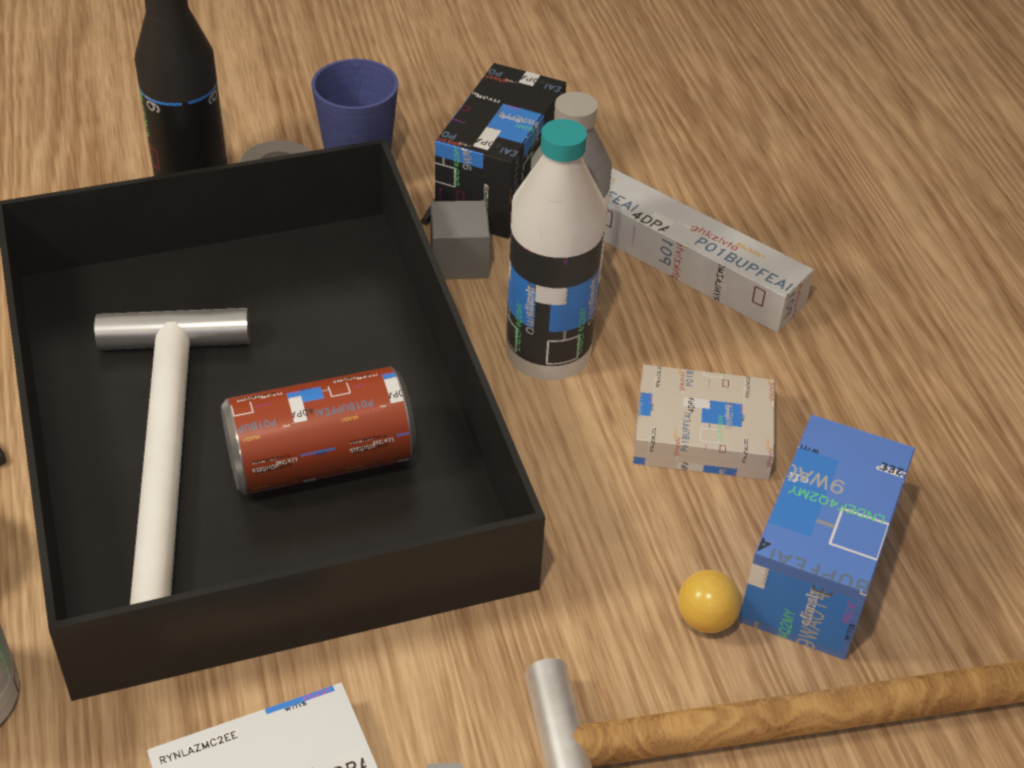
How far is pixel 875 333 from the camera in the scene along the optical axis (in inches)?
46.09

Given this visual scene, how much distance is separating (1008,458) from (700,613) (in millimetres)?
290

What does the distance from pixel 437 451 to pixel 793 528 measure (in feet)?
0.87

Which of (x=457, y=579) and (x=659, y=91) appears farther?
(x=659, y=91)

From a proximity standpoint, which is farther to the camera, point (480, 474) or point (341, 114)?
point (341, 114)

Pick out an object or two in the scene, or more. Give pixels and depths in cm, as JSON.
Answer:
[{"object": "bottle", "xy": [555, 259], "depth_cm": 103.8}, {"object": "can", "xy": [318, 429], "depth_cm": 99.9}]

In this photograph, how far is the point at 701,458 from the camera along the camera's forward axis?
1.05 metres

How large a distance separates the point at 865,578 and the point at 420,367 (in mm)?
374

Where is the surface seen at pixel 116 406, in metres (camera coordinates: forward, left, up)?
(1.086, 0.284, -0.016)

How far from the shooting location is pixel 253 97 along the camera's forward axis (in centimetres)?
135.8

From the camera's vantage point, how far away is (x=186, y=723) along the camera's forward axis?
35.88 inches

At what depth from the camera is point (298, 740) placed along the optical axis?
2.902 feet

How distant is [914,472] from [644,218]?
0.29m

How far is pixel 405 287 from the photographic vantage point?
3.886 ft

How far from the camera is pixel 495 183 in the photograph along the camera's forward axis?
3.930ft

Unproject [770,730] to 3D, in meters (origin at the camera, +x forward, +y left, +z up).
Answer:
(0.900, -0.154, -0.206)

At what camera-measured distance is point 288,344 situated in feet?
3.73

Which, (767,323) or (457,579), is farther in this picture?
(767,323)
